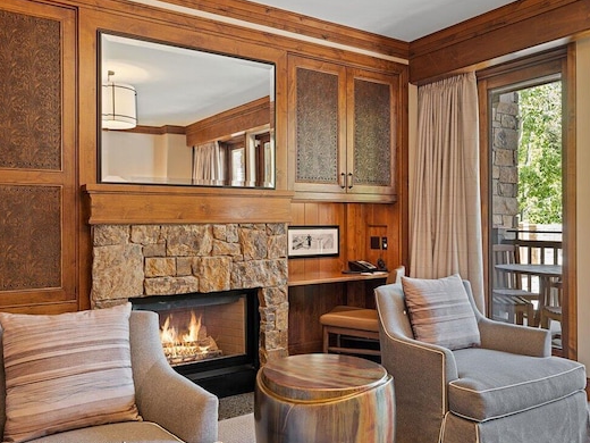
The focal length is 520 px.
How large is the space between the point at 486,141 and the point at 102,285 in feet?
10.1

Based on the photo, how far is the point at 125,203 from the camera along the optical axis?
123 inches

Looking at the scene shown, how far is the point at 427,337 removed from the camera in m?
2.91

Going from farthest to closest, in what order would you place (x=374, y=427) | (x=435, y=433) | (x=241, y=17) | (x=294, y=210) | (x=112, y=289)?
(x=294, y=210) > (x=241, y=17) > (x=112, y=289) > (x=435, y=433) > (x=374, y=427)

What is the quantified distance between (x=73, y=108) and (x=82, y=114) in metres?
0.06

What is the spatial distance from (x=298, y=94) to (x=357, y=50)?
73 centimetres

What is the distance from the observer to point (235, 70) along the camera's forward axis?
12.0 ft

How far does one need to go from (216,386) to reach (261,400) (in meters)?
1.62

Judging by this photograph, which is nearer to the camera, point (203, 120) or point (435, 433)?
point (435, 433)

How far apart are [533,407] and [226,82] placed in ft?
8.91

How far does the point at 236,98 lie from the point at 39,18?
4.34ft

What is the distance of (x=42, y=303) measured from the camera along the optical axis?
296 cm

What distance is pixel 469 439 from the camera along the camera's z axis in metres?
2.33

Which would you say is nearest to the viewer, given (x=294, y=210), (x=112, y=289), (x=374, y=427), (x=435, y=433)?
(x=374, y=427)

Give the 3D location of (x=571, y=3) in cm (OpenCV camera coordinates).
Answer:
(175, -138, 338)

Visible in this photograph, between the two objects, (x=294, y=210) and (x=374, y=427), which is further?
(x=294, y=210)

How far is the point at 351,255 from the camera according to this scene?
474 cm

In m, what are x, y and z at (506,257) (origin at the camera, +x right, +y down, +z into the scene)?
(1.64, 0.28, 4.07)

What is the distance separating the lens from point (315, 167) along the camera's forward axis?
408 centimetres

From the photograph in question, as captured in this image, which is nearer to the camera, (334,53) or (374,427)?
(374,427)

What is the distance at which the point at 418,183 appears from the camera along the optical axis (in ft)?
14.6

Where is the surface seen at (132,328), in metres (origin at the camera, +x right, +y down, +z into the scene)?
(-0.71, 0.47, 2.24)

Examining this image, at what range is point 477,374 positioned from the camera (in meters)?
2.53
